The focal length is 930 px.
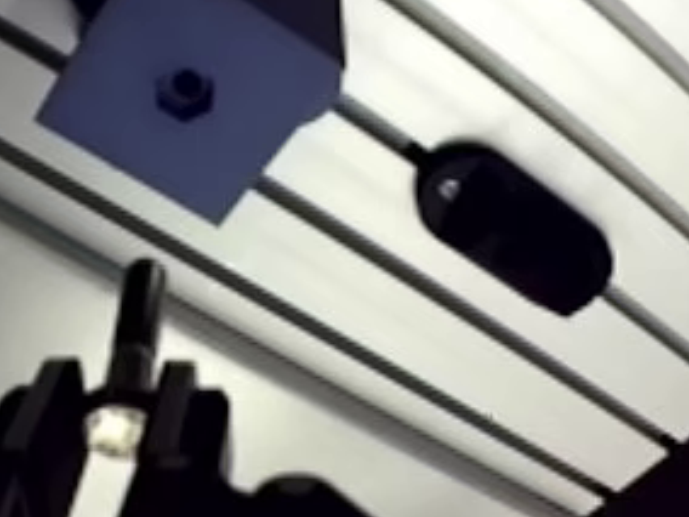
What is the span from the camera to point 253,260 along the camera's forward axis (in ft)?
1.363

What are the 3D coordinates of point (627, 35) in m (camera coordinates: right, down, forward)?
(0.116, -0.091, 0.360)

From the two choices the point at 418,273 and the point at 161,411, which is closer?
the point at 161,411

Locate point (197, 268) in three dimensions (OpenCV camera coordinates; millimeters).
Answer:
(-66, 4, 420)

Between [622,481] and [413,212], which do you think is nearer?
[413,212]

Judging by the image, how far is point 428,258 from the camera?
16.38 inches

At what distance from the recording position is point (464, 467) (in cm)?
49.0

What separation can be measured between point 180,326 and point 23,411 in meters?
0.278

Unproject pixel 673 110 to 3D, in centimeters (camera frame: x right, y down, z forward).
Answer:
(14.0, -6.3, 37.5)

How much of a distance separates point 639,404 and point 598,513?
9.8 cm

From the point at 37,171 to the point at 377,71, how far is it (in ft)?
0.501

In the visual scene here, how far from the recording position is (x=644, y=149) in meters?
0.385

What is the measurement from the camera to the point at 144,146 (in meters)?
0.301

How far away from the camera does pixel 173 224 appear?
15.82 inches

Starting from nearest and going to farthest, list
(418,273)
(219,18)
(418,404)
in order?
(219,18), (418,273), (418,404)

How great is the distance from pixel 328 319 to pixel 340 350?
0.073ft

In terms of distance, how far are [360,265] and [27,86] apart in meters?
0.165

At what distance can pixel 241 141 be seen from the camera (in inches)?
11.86

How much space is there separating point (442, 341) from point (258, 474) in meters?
0.124

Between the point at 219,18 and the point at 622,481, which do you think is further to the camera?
the point at 622,481

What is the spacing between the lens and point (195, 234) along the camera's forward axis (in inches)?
15.99

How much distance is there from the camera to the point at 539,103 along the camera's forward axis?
0.382m

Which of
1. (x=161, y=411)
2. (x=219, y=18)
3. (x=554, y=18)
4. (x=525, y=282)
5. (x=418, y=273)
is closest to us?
(x=161, y=411)
